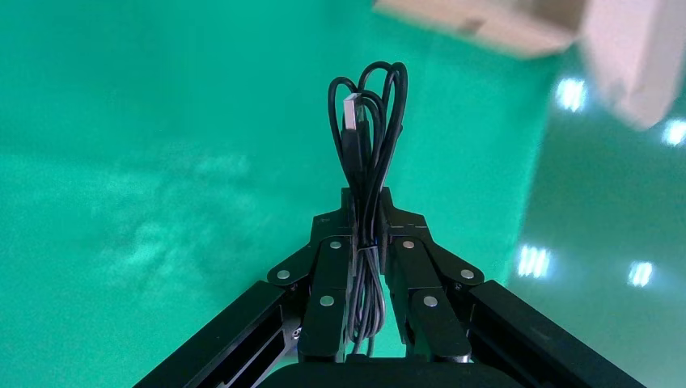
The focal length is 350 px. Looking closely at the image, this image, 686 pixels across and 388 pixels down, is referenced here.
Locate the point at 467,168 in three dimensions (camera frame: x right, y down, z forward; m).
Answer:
(0.122, -0.029, 0.351)

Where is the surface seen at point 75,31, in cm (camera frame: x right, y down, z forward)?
(-18.7, -11.6, 24.2)

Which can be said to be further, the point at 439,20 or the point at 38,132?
the point at 439,20

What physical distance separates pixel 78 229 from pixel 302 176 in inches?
6.75

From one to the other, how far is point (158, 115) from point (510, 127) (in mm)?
325

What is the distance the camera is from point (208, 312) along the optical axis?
0.293m

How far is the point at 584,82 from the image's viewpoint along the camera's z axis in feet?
1.256

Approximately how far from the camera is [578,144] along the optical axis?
1.280 feet

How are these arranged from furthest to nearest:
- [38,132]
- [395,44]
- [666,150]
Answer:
[666,150], [395,44], [38,132]

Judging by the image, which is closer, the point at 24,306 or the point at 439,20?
the point at 24,306

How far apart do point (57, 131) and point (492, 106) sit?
14.47 inches

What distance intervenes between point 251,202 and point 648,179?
1.557ft

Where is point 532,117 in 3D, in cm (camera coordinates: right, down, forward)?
(19.6, -8.4, 36.7)

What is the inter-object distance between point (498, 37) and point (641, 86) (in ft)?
0.687

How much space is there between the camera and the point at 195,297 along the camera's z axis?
28.8 cm

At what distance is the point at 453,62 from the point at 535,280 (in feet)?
0.839

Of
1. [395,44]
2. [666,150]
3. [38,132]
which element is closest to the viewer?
[38,132]

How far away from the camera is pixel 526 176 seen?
374 mm

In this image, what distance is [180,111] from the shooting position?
10.58 inches

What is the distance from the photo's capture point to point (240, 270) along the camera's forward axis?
11.69 inches

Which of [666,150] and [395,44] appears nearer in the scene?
[395,44]

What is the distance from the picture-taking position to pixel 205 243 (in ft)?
0.938

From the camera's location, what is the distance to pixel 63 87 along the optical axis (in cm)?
24.4
